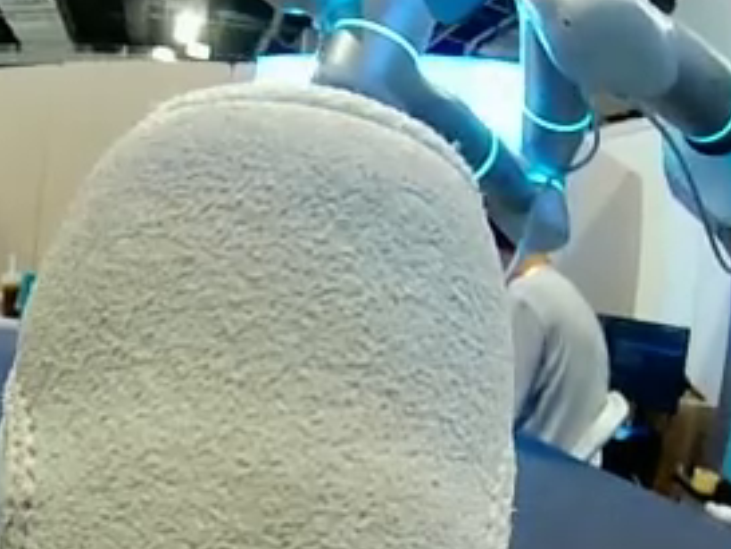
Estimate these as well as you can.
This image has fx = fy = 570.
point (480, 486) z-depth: 0.2 feet
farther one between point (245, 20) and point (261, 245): point (245, 20)
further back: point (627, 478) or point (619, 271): point (619, 271)
